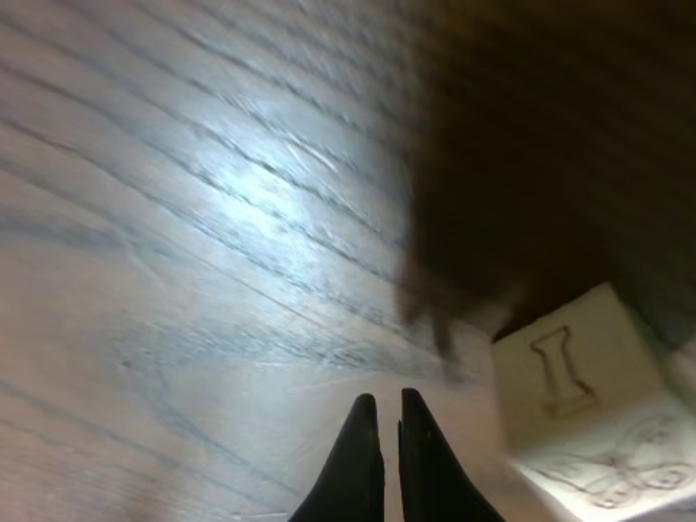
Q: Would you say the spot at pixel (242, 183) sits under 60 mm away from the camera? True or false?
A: false
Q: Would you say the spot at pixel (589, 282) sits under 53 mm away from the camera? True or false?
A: false
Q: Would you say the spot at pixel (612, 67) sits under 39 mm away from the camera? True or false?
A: false
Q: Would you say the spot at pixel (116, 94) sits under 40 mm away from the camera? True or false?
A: false
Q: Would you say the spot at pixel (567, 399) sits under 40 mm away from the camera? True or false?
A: false
